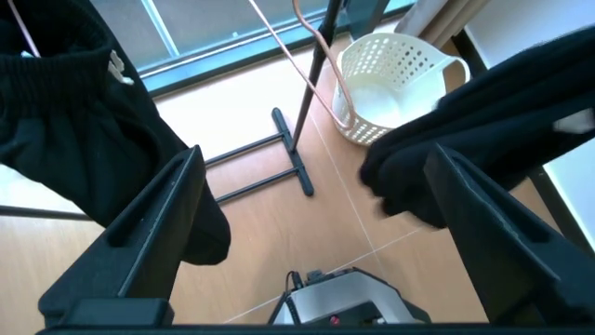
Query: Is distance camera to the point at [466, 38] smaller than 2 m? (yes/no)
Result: Yes
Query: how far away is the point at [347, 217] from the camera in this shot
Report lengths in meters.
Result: 1.155 m
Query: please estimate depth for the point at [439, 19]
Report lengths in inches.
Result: 36.1 in
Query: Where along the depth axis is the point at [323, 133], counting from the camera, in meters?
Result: 1.162 m
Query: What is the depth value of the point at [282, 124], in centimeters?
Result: 115.5 cm
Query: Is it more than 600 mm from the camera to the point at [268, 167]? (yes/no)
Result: Yes
